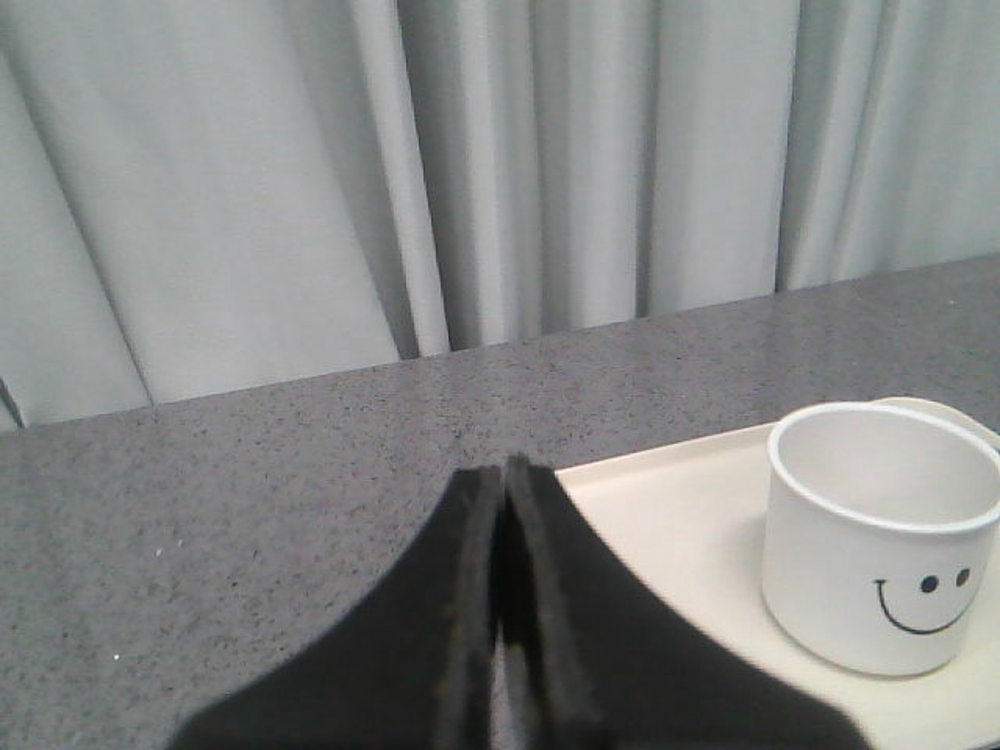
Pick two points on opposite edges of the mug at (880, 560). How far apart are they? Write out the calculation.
Real span ≈ 11.8 cm
Edges: (876, 672), (886, 405)
Span in pixels = sqrt((886 - 876)^2 + (672 - 405)^2) = 267 px
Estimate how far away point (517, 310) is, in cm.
66.7
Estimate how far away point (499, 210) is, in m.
0.610
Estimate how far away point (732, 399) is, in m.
0.544
